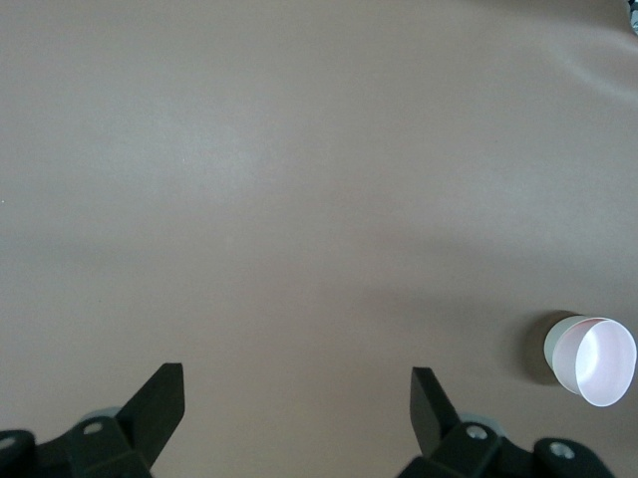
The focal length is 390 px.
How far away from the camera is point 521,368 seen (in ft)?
1.954

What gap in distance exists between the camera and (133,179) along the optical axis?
577 mm

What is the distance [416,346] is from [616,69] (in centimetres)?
49.5

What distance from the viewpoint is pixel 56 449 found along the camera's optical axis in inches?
4.11

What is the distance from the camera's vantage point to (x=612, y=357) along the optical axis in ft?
1.798

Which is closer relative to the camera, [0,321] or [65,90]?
[65,90]

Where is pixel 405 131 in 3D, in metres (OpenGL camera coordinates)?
(0.121, 0.163, -0.563)

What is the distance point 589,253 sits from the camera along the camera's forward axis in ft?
1.892

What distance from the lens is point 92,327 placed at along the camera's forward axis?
60.3 cm

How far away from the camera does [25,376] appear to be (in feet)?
2.011

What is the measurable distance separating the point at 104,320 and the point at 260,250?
272mm

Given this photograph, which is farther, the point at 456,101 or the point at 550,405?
the point at 550,405

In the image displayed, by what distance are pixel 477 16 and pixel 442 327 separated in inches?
17.94

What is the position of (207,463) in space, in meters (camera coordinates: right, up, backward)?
(-0.185, -0.358, -0.622)

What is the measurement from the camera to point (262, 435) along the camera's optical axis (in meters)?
0.614

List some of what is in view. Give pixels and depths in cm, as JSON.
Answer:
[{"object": "pink bowl", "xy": [597, 361], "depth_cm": 55.6}]

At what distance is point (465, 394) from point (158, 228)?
0.539 m
